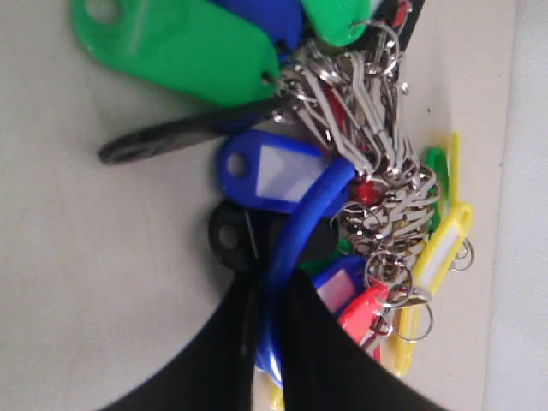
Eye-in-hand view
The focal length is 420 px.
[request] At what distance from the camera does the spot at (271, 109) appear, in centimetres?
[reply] 10.3 cm.
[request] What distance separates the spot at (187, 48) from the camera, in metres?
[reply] Estimated at 0.091 m.
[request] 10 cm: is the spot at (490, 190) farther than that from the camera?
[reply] yes
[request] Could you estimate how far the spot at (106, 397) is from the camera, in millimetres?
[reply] That's 105 mm.
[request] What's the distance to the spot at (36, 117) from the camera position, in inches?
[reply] About 3.3 in from the camera.
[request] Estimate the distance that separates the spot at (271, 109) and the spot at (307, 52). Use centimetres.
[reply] Straight line: 2.0 cm.
